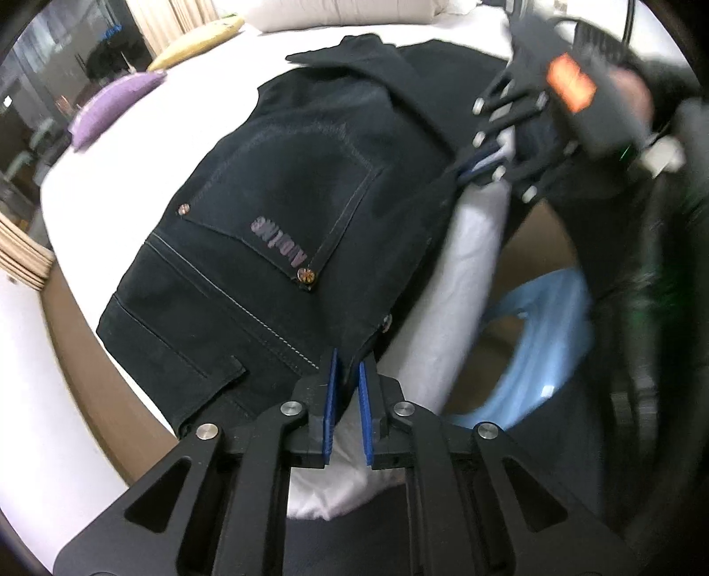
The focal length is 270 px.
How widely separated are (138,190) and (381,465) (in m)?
0.506

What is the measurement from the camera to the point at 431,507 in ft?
0.137

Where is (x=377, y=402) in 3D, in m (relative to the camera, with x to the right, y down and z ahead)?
(0.010, 0.037, 0.081)

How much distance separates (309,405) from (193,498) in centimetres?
4.8

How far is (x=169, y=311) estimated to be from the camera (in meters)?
0.147

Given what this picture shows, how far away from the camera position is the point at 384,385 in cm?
9.3

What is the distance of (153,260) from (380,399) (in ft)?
0.579

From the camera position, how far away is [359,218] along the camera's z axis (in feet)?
0.553

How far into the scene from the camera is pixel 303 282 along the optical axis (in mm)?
154

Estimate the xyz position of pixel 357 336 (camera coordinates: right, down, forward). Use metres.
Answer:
(0.005, 0.024, 0.130)

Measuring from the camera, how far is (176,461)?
0.171 feet

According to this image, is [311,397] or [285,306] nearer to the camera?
[311,397]

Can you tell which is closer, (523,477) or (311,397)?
(523,477)

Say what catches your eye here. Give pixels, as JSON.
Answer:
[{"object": "white bed", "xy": [146, 146]}]

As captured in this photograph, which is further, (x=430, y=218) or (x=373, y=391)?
(x=430, y=218)

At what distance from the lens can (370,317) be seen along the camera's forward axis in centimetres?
13.7

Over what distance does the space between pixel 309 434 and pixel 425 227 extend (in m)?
0.137

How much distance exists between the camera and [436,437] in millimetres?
65
